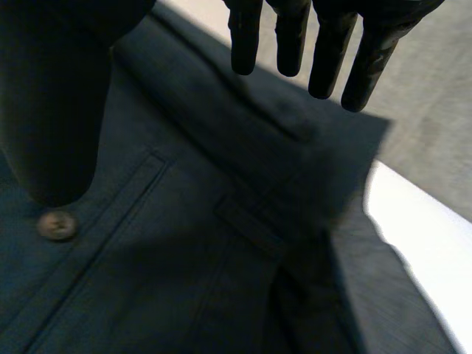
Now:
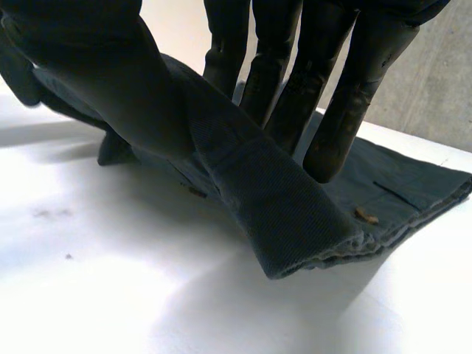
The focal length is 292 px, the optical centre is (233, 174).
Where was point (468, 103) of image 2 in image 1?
[455, 155]
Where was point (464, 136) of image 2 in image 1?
[441, 185]
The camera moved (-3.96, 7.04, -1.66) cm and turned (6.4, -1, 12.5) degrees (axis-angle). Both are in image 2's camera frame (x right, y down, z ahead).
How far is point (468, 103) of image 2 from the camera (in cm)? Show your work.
Match in image 1: (455, 155)
Lens distortion: small
With the camera's turn undone = (455, 155) rotated by (-6.4, 1, -12.5) degrees = (455, 139)
Shift in y = 139 − 103 = 36 px
Pixels from centre = 139 − 174 = -35 px
Depth = (focal length × move down − pixels from centre × move ahead) ÷ shift = (292 × 7.04 − (-35) × (-1.66)) ÷ 36 = (2055.68 − 58.1) ÷ 36 = 1997.58 ÷ 36 = 55.5 cm
